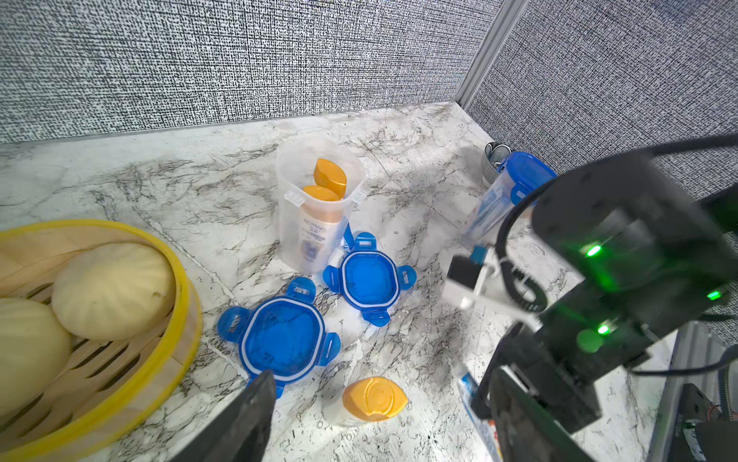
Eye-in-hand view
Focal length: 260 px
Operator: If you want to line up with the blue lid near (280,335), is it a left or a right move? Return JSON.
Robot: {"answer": "left"}
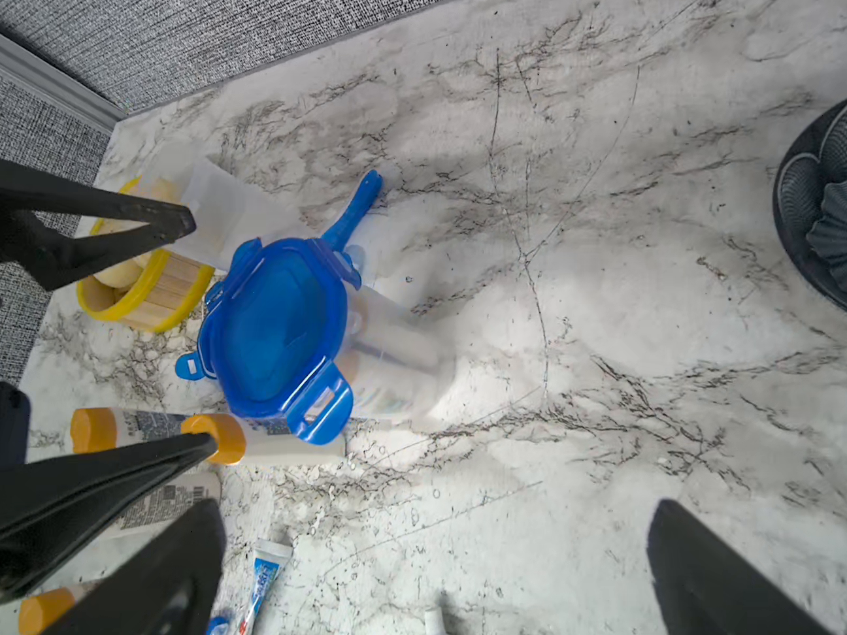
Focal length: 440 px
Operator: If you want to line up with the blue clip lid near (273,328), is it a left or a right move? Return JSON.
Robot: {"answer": "left"}
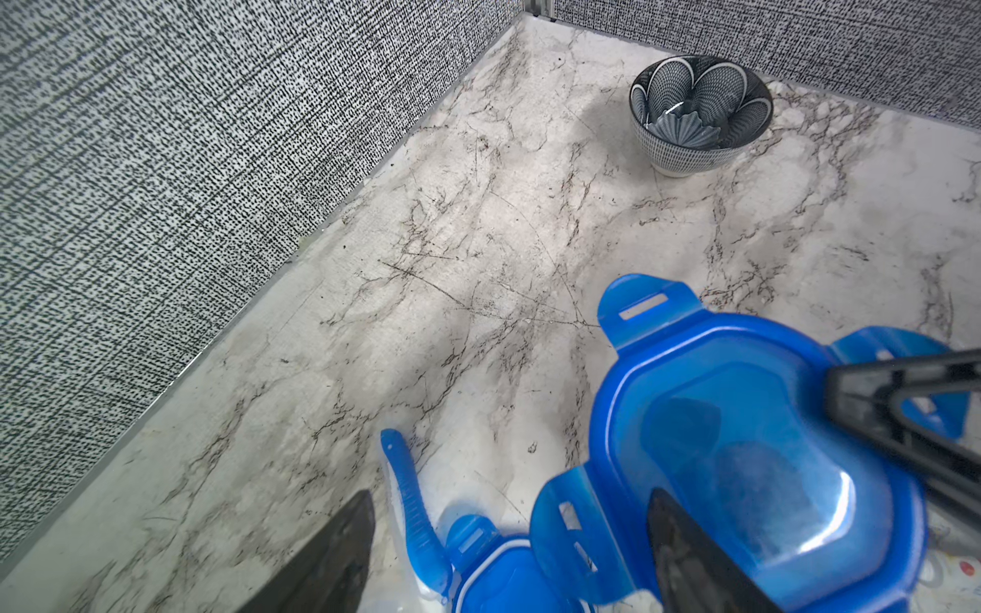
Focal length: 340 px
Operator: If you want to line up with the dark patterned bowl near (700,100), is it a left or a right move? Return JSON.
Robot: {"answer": "right"}
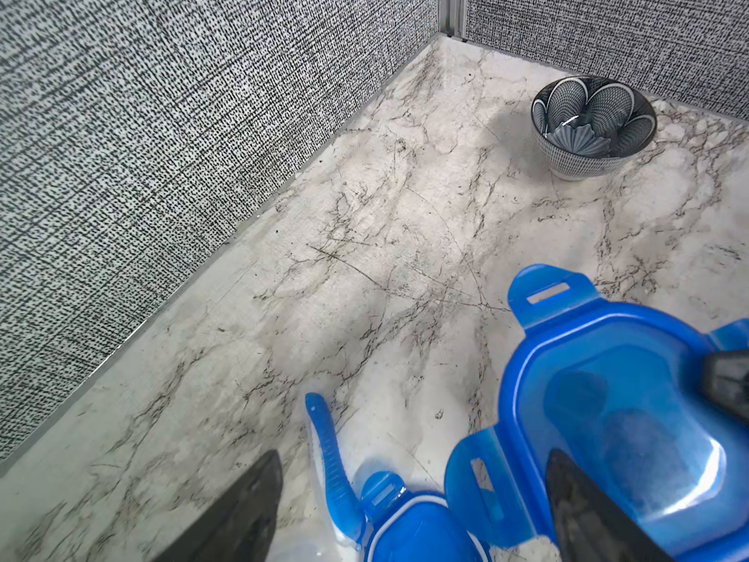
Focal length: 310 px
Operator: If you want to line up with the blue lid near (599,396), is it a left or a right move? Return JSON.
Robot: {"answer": "right"}
